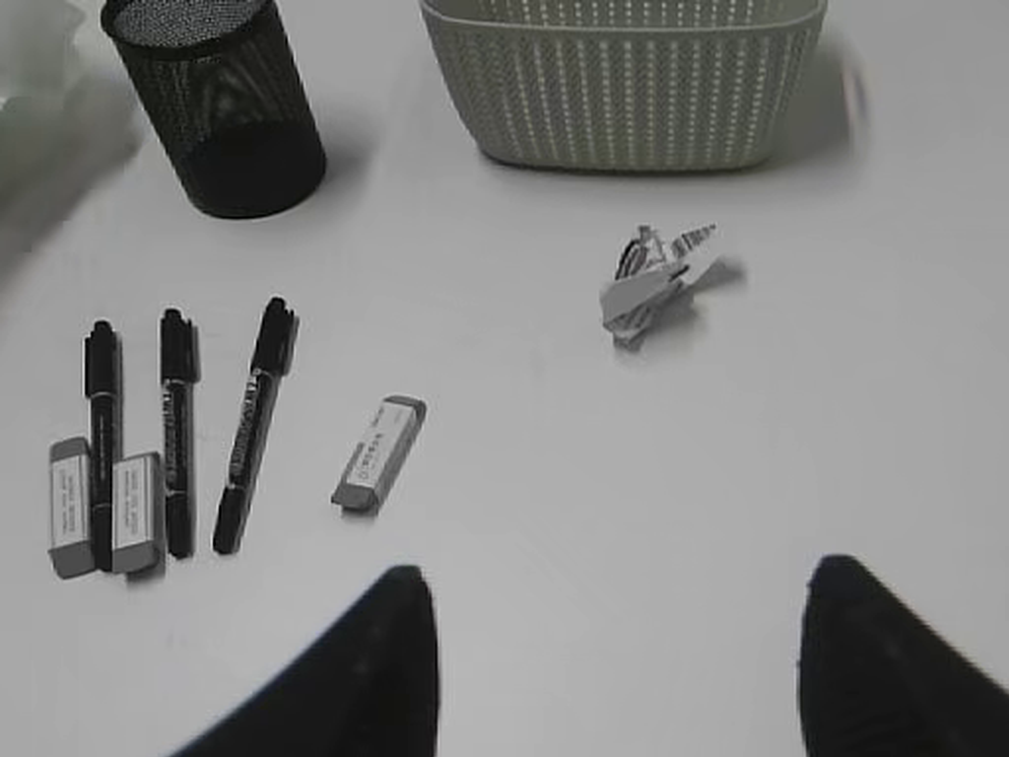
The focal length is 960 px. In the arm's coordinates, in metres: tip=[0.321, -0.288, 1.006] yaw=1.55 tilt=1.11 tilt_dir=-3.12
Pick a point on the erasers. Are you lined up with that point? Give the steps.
Erasers: pixel (379, 450)
Spot straight below the gripper: below the image
Offset right in the image ≈ -0.113 m
Offset up in the image ≈ 0.192 m
Image right, in the arm's axes = (cos(yaw), sin(yaw)) = (cos(1.55), sin(1.55)) = (0.021, 1.000)
Image up, in the arm's axes = (-sin(yaw), cos(yaw)) = (-1.000, 0.021)
Move = offset right × image right + offset up × image up = -0.113 × (0.021, 1.000) + 0.192 × (-1.000, 0.021) = (-0.194, -0.109) m
New position = tip + move = (0.321, -0.288) + (-0.194, -0.109) = (0.127, -0.397) m
Length of the move = √((-0.194)² + (-0.109)²) = 0.223 m
Lined up (within 0.02 m)? 0.223 ≥ 0.02, so no
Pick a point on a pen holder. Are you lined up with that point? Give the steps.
Pen holder: pixel (219, 101)
Spot straight below the gripper: below the image
Offset right in the image ≈ -0.196 m
Offset up in the image ≈ 0.360 m
Image right, in the arm's axes = (cos(yaw), sin(yaw)) = (cos(1.55), sin(1.55)) = (0.021, 1.000)
Image up, in the arm's axes = (-sin(yaw), cos(yaw)) = (-1.000, 0.021)
Move = offset right × image right + offset up × image up = -0.196 × (0.021, 1.000) + 0.360 × (-1.000, 0.021) = (-0.364, -0.188) m
New position = tip + move = (0.321, -0.288) + (-0.364, -0.188) = (-0.043, -0.476) m
Length of the move = √((-0.364)² + (-0.188)²) = 0.410 m
Lined up (within 0.02 m)? 0.410 ≥ 0.02, so no
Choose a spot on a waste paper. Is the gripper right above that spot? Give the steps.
Waste paper: pixel (655, 282)
Spot straight below the gripper: below the image
Offset right in the image ≈ 0.004 m
Offset up in the image ≈ 0.268 m
Image right, in the arm's axes = (cos(yaw), sin(yaw)) = (cos(1.55), sin(1.55)) = (0.021, 1.000)
Image up, in the arm's axes = (-sin(yaw), cos(yaw)) = (-1.000, 0.021)
Move = offset right × image right + offset up × image up = 0.004 × (0.021, 1.000) + 0.268 × (-1.000, 0.021) = (-0.268, 0.010) m
New position = tip + move = (0.321, -0.288) + (-0.268, 0.010) = (0.053, -0.278) m
Length of the move = √((-0.268)² + 0.010²) = 0.268 m
Lined up (within 0.02 m)? 0.268 ≥ 0.02, so no
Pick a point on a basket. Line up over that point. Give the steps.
Basket: pixel (631, 81)
Spot straight below the gripper: below the image
Offset right in the image ≈ -0.002 m
Offset up in the image ≈ 0.369 m
Image right, in the arm's axes = (cos(yaw), sin(yaw)) = (cos(1.55), sin(1.55)) = (0.021, 1.000)
Image up, in the arm's axes = (-sin(yaw), cos(yaw)) = (-1.000, 0.021)
Move = offset right × image right + offset up × image up = -0.002 × (0.021, 1.000) + 0.369 × (-1.000, 0.021) = (-0.369, 0.006) m
New position = tip + move = (0.321, -0.288) + (-0.369, 0.006) = (-0.048, -0.282) m
Length of the move = √((-0.369)² + 0.006²) = 0.369 m
Lined up before moving (within 0.02 m)? 0.369 ≥ 0.02, so no
